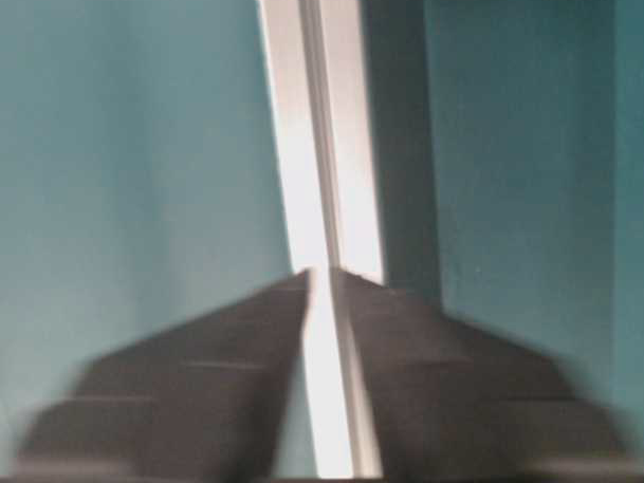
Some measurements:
Could you estimate how far the surface at [575, 198] is from the camera? Answer in inches. Format: JSON

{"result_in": 10.1}

Compared with the surface at [630, 8], is the surface at [123, 299] closer to the camera? Format: JSON

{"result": false}

What is the direct line distance between the surface at [81, 106] and the surface at [222, 146]? Answer in inches. Format: JSON

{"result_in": 2.1}

How far does the surface at [222, 146] lie from the point of view of this shot? Answer in inches. Format: JSON

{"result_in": 10.4}

